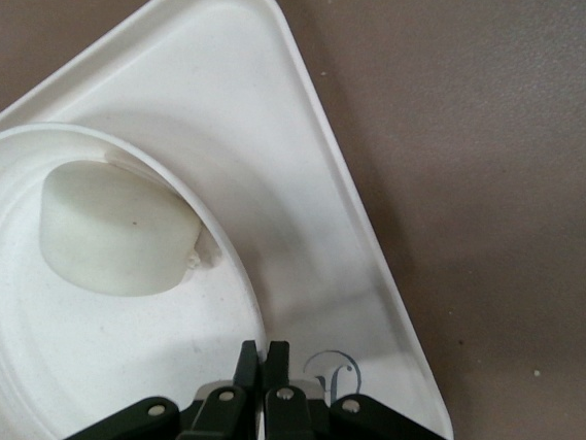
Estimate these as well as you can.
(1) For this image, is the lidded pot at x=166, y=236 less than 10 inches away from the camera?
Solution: not in this picture
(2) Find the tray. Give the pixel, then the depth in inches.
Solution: x=300, y=176, 6.2 inches
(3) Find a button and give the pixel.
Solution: not in this picture
